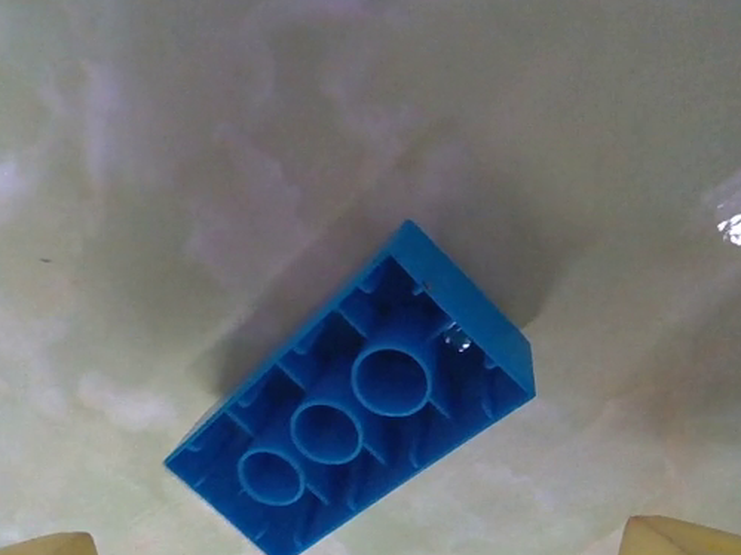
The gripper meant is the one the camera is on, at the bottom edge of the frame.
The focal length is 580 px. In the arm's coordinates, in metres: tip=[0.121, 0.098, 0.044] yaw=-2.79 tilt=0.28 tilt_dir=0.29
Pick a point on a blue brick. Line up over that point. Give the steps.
Blue brick: at (354, 385)
Going straight down, the gripper lands at: (376, 500)
Gap right in the picture ≈ -0.003 m
Gap up in the picture ≈ 0.024 m
Picture right, in the arm's axes = (cos(yaw), sin(yaw)) = (cos(-2.79), sin(-2.79)) = (-0.939, -0.344)
Picture up, in the arm's axes = (-sin(yaw), cos(yaw)) = (0.344, -0.939)
Move = gap right × picture right + gap up × picture up = -0.003 × (-0.939, -0.344) + 0.024 × (0.344, -0.939) = (0.011, -0.022) m
Goal = tip + move = (0.121, 0.098) + (0.011, -0.022) = (0.132, 0.076) m
Length of the move = √(0.011² + (-0.022)²) = 0.025 m
Lined up to begin with (within 0.02 m)? 0.025 ≥ 0.02, so no
